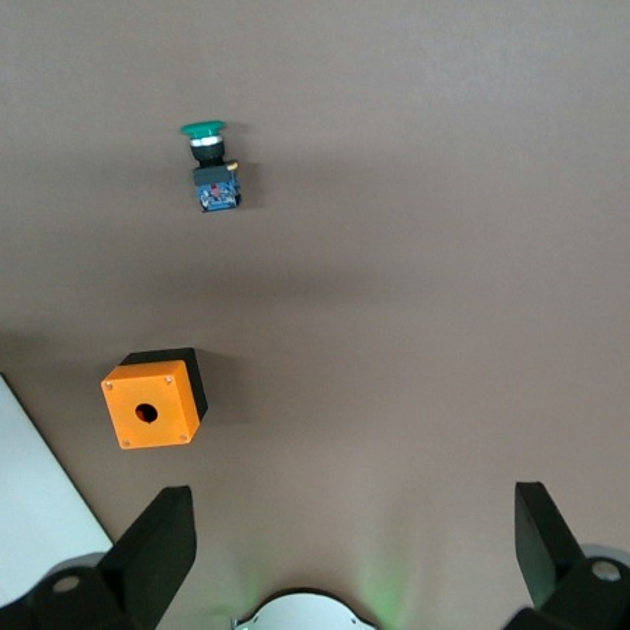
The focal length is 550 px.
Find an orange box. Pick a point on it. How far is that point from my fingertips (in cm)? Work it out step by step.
Where the fingertips would meet: at (355, 492), depth ≈ 16.4 cm
Orange box: at (155, 398), depth ≈ 52.3 cm
Forward = object depth - fingertip depth = 52.3 - 16.4 = 35.9 cm
Right of the fingertips ≈ -21.7 cm
Down from the fingertips ≈ 4.1 cm
Straight-line distance = √(forward² + right² + down²) = √(35.9² + (-21.7)² + 4.1²) = 42.1 cm
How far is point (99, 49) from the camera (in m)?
0.477
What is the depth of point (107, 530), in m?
0.652
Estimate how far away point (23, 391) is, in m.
0.586
